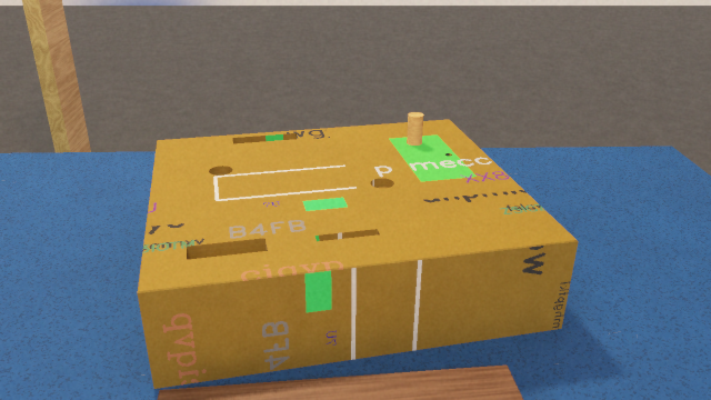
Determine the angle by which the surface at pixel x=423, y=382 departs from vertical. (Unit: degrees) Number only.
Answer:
90
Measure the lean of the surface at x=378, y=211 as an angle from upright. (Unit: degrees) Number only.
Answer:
90
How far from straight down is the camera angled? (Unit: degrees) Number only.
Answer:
63
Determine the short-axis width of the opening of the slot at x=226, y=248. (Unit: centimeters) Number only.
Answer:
1
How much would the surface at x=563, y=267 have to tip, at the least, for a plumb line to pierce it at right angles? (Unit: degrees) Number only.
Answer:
90
